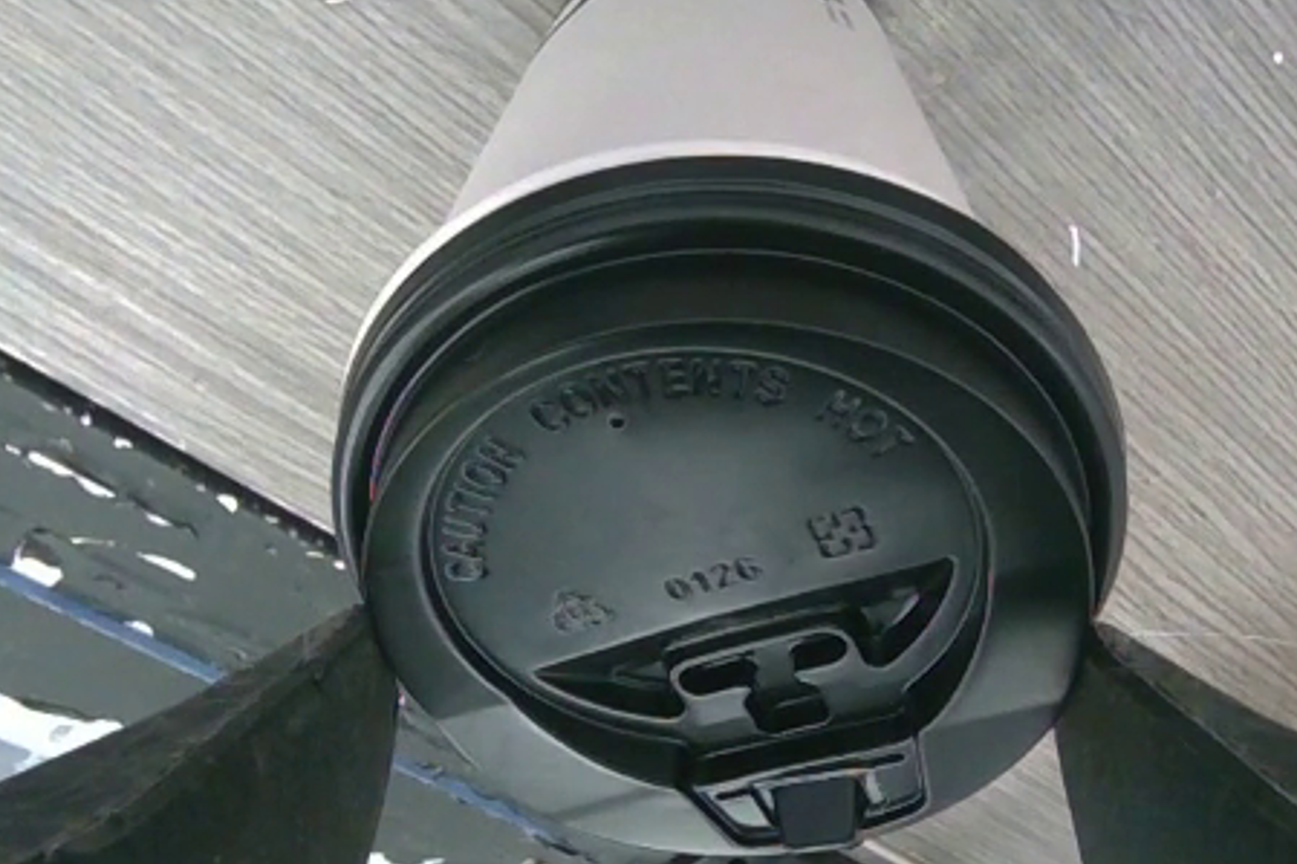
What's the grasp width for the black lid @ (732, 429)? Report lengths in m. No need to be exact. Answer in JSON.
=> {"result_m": 0.08}
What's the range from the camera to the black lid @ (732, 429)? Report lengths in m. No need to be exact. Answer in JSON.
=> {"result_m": 0.12}
